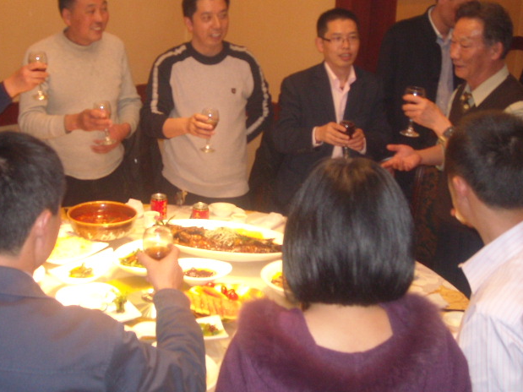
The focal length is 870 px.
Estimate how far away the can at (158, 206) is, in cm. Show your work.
Opposite edges: (159, 192), (158, 220)
Physical size ≈ 11.1 cm
Apparent size = √((159 - 158)² + (220 - 192)²) = 28 px
Distance from the camera = focal length · physical size / apparent size = 870 · 11.1 / 28 = 344.9 cm
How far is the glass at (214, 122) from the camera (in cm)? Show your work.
Opposite edges: (211, 108), (209, 153)
Physical size ≈ 16.9 cm
Apparent size = √((211 - 209)² + (153 - 108)²) = 45 px
Distance from the camera = focal length · physical size / apparent size = 870 · 16.9 / 45 = 326.7 cm
